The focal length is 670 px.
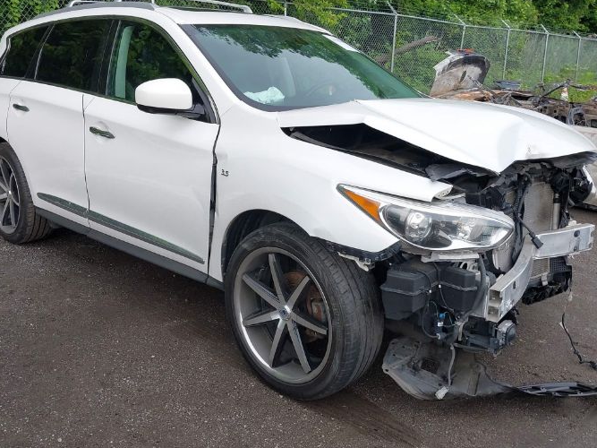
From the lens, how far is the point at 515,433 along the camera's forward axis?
3.27m

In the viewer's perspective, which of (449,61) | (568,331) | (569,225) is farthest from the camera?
(449,61)

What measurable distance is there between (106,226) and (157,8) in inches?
57.3

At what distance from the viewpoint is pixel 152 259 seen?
163 inches

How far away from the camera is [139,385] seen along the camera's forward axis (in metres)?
3.54

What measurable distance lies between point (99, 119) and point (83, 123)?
210 mm

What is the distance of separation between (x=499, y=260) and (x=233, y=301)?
1.37m

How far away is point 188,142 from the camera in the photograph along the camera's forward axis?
3.73 m

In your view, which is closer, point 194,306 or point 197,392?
point 197,392

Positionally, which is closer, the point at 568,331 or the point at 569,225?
the point at 569,225

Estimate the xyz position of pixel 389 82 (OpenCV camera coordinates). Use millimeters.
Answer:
(633, -978, 4627)

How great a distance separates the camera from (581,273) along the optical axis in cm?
562

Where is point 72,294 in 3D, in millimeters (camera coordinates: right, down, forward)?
(-1578, 489, 4661)

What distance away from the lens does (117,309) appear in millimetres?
4447

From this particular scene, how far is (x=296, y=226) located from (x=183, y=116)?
1.00 metres

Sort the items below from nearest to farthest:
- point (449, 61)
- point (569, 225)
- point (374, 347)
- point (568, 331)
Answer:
point (374, 347), point (569, 225), point (568, 331), point (449, 61)

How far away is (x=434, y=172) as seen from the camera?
301 centimetres

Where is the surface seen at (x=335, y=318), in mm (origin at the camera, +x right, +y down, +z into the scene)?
(167, 429, 3069)

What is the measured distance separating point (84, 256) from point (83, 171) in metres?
1.14

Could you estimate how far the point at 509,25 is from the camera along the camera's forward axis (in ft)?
56.9

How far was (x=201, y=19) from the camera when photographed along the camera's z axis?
421cm

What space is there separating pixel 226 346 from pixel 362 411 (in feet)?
3.22
